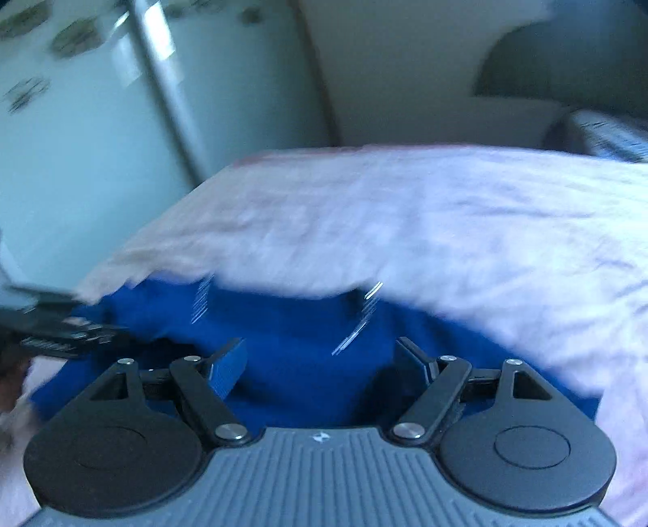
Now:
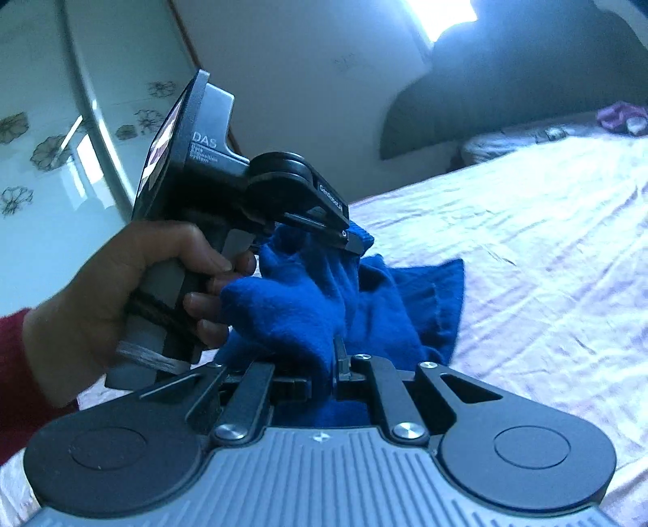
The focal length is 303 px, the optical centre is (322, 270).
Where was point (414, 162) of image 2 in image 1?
[509, 110]
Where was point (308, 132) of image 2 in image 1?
[394, 42]
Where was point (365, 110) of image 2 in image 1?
[466, 36]
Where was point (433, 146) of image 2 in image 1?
[535, 101]
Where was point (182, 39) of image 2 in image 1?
out of view
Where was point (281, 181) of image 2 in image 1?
out of view
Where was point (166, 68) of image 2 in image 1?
out of view
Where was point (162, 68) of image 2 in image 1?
out of view
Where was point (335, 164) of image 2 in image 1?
[418, 85]
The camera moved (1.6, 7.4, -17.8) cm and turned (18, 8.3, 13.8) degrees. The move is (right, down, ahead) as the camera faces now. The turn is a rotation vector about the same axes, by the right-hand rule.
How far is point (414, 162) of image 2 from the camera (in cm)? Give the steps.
Match in image 1: (509, 110)
Lens distortion: too large to triangulate
Depth by eye ≈ 135.7 cm
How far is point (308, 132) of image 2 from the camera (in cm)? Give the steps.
Match in image 1: (394, 42)
Lens distortion: too large to triangulate
Depth by eye ≈ 145.0 cm
